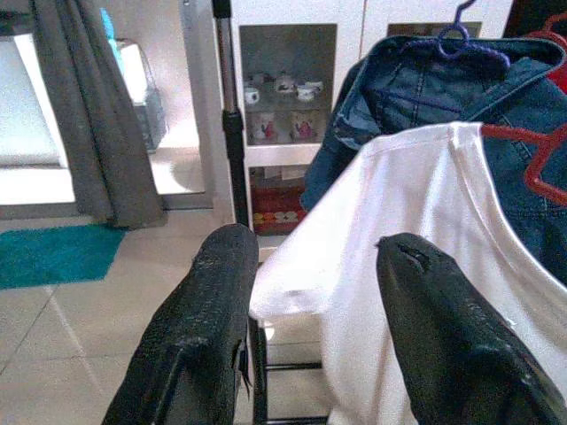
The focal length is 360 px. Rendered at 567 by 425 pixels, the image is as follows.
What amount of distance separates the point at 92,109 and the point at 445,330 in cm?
137.7

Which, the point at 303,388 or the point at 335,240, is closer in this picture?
the point at 335,240

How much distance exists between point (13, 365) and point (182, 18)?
3.865 feet

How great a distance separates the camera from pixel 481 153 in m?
0.29

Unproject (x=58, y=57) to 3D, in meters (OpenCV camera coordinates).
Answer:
(-0.691, -0.476, 1.102)

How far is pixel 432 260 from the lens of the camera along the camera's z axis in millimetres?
77

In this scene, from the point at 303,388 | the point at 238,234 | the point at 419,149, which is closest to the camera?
the point at 238,234

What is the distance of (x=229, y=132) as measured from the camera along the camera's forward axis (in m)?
0.54

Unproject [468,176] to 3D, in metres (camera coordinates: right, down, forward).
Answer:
(0.148, -0.030, 0.292)

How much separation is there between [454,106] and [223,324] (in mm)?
541

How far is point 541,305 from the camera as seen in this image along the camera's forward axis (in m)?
0.25

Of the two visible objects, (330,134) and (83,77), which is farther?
(83,77)

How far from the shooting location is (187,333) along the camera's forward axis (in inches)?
2.35

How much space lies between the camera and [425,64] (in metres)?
0.52

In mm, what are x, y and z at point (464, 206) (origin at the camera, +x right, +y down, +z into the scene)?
(146, -5, 293)

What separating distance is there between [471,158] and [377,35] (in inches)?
28.37

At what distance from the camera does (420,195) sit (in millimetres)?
318

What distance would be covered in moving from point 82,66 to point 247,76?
21.84 inches

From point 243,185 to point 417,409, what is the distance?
534 mm

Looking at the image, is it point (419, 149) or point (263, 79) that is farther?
point (263, 79)

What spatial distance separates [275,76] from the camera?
3.442 ft

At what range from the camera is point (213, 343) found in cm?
6.1

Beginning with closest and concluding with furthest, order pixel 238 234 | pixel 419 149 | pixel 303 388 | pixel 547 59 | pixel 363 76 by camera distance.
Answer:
pixel 238 234 → pixel 419 149 → pixel 547 59 → pixel 363 76 → pixel 303 388
